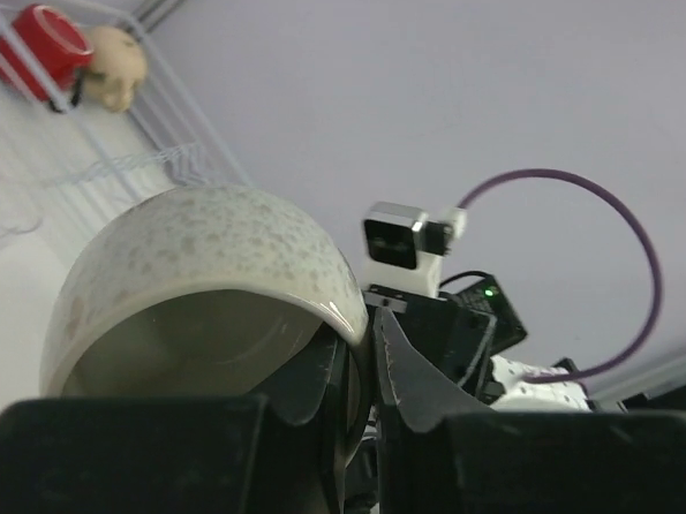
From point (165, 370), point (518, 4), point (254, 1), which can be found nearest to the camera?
point (165, 370)

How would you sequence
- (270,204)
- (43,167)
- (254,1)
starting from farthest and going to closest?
(254,1)
(43,167)
(270,204)

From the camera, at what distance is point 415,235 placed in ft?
1.010

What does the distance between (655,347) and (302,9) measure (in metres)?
0.856

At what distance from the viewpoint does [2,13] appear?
0.577 meters

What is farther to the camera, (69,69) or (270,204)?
(69,69)

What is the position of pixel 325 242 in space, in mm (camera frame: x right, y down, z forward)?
(-5, -4, 132)

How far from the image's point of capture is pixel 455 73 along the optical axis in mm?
728

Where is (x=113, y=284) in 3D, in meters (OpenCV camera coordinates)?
(-0.051, 0.006, 0.102)

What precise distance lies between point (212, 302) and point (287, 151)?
691 mm

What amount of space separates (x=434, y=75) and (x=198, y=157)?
0.434 m

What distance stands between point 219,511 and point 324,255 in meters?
0.094

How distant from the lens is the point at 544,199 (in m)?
0.757

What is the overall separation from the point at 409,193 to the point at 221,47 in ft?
1.360

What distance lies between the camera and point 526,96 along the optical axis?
0.717m

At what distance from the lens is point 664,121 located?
68.7 centimetres

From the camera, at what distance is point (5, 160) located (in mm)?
537

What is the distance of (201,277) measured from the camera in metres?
0.099

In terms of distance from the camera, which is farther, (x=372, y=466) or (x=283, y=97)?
(x=283, y=97)

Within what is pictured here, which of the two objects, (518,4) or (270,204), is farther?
(518,4)

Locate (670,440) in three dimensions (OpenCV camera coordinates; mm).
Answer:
(23, 13, 30)

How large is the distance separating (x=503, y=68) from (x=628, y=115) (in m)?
0.212

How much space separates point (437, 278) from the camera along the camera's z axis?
1.100ft
